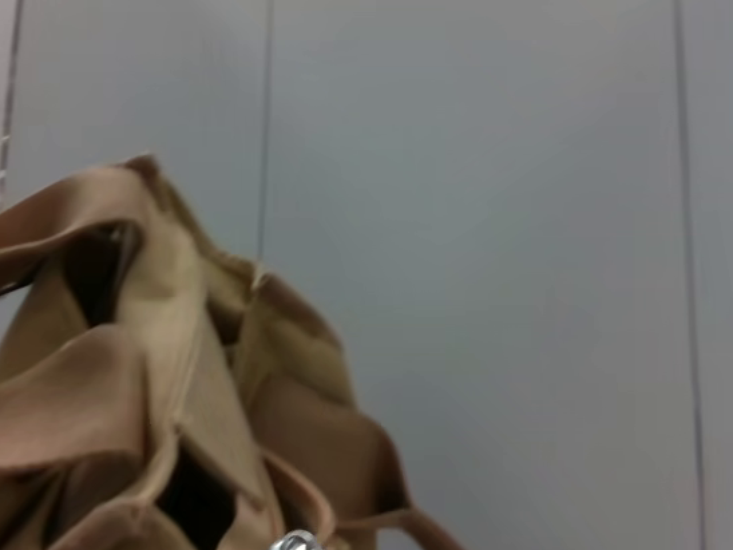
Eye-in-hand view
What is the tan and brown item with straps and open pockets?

A bag, seemingly fabric or leather

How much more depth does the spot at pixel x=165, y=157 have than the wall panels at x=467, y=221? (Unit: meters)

0.188 m

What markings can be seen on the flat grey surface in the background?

It is plain apart from thin, dark, roughly vertical lines that divide it into panels.

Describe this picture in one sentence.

A slightly blurry tan and brown bag with straps and open pockets fills the lower left, in front of a plain grey paneled surface.

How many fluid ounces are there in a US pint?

There are 16 US fluid ounces in a US pint.

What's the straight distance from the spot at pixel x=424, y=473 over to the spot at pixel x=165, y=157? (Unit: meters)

0.439 m

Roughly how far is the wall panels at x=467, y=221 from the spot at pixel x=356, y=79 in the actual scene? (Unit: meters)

0.185 m

